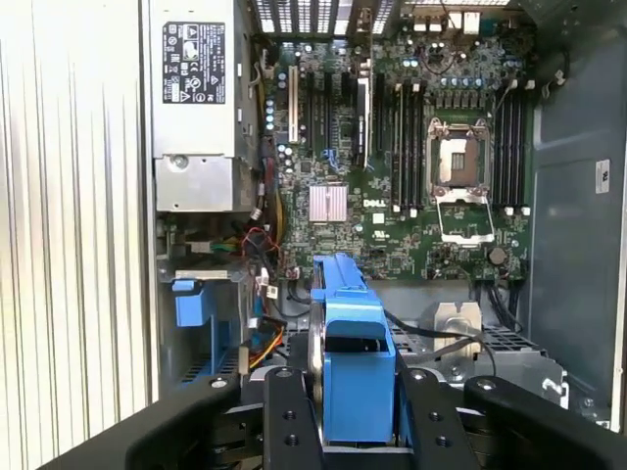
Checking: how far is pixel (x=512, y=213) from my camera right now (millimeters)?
461 millimeters.
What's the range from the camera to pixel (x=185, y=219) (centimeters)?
36.2 centimeters.
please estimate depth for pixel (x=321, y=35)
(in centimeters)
44.8 centimeters.
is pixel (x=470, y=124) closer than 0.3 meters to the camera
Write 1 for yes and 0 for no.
0
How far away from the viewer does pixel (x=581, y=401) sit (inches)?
14.3 inches.
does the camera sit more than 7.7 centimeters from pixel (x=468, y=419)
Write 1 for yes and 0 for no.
1
